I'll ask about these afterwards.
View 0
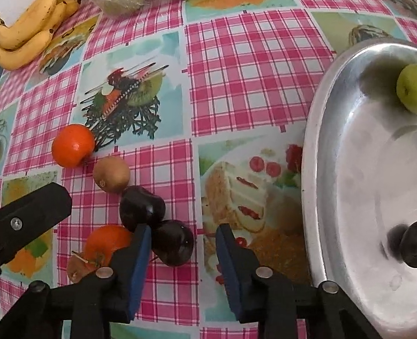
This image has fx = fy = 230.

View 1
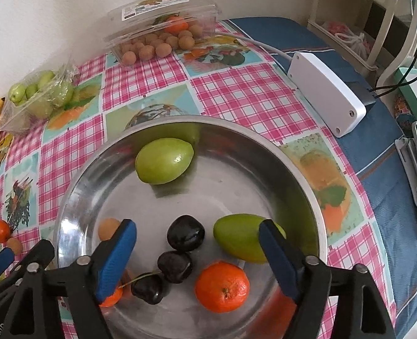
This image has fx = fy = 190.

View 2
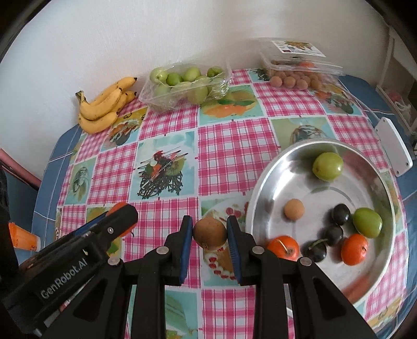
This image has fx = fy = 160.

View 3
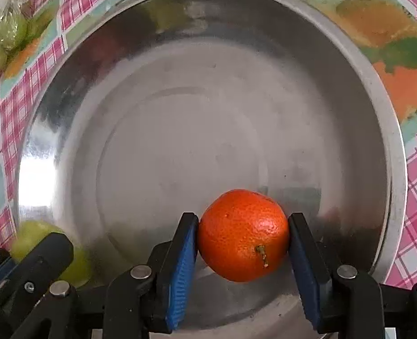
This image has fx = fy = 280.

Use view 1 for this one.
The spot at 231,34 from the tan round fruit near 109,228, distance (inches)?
Straight line: 13.3 inches.
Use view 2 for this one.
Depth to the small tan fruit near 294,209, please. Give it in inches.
Estimated at 6.4 inches.
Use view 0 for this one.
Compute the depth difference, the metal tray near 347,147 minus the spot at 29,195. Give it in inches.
Around 2.1 inches, I think.
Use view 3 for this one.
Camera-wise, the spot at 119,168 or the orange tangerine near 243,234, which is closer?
The orange tangerine near 243,234 is nearer the lens.
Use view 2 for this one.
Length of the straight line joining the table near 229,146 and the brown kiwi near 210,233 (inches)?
It's about 6.3 inches.
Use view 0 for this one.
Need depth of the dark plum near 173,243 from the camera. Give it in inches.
Somewhere near 4.6 inches.
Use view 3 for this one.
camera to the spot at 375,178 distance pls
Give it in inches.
About 3.8 inches.
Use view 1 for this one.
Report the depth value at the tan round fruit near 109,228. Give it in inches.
Roughly 5.6 inches.
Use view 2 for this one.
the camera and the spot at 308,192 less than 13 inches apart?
Yep.
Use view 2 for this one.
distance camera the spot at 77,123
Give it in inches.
The spot at 77,123 sits about 17.8 inches away.
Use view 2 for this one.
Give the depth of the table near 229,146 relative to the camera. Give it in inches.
About 9.4 inches from the camera.
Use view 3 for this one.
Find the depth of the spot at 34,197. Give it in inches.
Its depth is about 6.7 inches.
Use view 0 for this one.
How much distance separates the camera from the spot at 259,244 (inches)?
About 4.9 inches.
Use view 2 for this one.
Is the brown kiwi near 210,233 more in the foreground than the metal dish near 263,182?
Yep.
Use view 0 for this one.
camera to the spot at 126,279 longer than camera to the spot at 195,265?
Nope.
